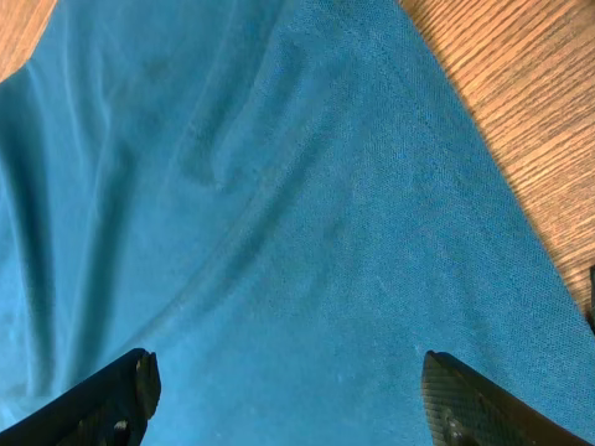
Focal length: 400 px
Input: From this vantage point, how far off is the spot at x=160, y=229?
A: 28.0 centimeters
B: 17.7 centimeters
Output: A
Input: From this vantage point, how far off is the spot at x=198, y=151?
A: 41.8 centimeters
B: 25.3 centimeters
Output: B
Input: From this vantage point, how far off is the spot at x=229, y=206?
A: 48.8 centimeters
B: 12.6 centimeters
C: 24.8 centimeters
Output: C
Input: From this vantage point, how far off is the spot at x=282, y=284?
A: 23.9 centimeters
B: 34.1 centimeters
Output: A
